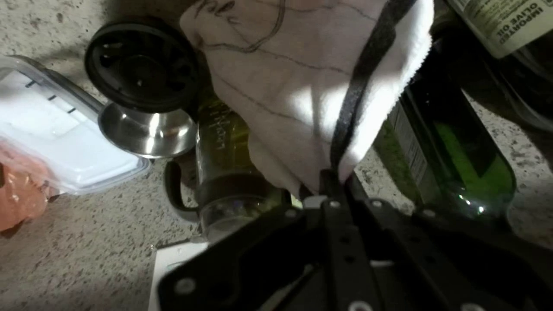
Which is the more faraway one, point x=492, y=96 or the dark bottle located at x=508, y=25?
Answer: point x=492, y=96
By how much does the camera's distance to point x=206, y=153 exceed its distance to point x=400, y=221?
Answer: 194mm
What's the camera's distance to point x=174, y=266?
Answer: 359mm
